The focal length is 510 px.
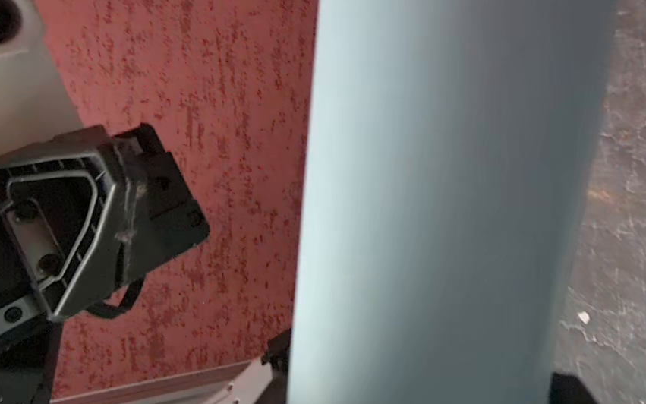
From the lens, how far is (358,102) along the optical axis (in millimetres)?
64

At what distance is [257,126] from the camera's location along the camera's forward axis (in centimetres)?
72.2

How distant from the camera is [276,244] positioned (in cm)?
80.8

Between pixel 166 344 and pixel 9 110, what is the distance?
624 millimetres

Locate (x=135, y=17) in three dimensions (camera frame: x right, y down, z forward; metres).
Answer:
(-0.216, -0.207, 0.631)

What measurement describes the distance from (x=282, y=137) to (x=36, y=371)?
449mm

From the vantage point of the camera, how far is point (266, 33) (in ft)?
2.198

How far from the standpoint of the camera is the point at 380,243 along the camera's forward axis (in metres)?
0.069

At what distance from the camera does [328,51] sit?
0.218 feet

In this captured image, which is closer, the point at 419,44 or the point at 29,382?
the point at 419,44

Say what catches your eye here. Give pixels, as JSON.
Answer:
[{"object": "sheet", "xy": [449, 67]}]

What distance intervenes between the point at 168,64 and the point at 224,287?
0.317 m

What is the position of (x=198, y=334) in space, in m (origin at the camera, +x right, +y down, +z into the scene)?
(-0.173, 0.174, 0.840)

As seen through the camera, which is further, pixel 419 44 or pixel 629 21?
pixel 629 21

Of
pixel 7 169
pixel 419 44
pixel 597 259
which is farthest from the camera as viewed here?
pixel 597 259

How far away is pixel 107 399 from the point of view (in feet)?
2.664

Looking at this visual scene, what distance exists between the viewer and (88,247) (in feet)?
0.725

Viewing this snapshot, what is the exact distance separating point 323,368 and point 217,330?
0.796 metres
